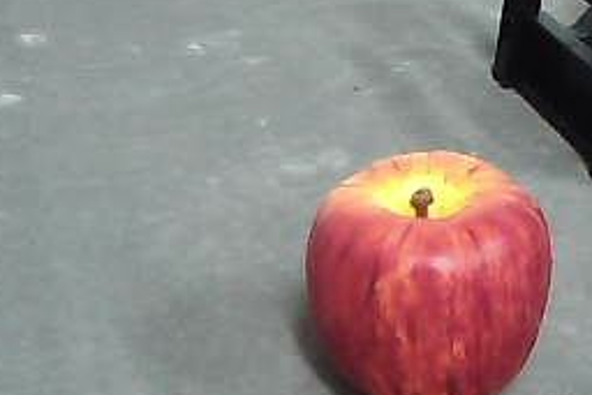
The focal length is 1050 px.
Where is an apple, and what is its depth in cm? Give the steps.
Position in the image: (431, 278)
Opposite edges: (306, 281), (549, 281)
Span in pixels = 549 − 306 = 243 px
Real span ≈ 6.9 cm
Depth = focal length × real span / span in pixels = 1050 × 6.9 / 243 = 29.8 cm
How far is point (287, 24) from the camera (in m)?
0.579
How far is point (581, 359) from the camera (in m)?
0.344
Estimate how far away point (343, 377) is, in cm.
32.8
